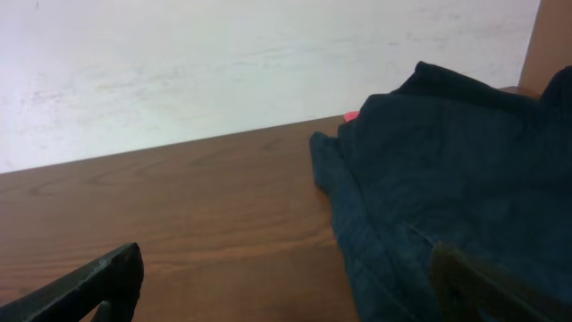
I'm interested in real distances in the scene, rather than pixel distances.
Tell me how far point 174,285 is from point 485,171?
342 millimetres

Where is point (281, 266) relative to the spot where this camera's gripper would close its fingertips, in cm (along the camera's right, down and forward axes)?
(-0.2, 7.7, 20.9)

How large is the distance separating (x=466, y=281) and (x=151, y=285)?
12.41 inches

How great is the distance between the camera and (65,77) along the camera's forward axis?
0.544 m

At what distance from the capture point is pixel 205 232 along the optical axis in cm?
36.7

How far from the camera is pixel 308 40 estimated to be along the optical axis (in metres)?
0.545

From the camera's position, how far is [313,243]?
325 mm

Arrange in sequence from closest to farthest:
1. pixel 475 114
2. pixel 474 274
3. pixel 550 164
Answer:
pixel 474 274 → pixel 550 164 → pixel 475 114

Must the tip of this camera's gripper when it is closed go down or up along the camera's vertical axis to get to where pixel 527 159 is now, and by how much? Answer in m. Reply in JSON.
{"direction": "up", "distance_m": 0.035}

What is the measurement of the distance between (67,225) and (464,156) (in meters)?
0.535

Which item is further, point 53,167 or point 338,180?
point 53,167

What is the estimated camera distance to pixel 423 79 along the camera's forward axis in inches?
17.42

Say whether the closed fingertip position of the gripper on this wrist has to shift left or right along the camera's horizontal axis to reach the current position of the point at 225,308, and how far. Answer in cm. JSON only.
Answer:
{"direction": "left", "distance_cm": 5.4}

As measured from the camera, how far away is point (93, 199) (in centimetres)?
47.2

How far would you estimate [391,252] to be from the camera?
0.253m

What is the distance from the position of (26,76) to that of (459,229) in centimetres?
73.1

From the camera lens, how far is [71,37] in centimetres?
51.4

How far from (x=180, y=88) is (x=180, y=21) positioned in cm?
12.0

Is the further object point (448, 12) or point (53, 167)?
point (53, 167)

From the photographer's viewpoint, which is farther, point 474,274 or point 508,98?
point 508,98

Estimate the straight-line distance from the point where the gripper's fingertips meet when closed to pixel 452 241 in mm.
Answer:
199

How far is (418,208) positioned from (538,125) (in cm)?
18.7

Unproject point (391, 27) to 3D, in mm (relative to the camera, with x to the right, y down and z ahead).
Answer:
(203, -250, 544)

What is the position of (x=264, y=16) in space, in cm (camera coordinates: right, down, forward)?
(-3.3, -25.8, 52.0)

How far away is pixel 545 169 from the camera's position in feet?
0.923

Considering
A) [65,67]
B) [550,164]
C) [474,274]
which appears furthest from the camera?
[65,67]

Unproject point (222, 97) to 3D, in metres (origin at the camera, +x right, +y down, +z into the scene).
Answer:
(-0.121, -0.125, 0.580)
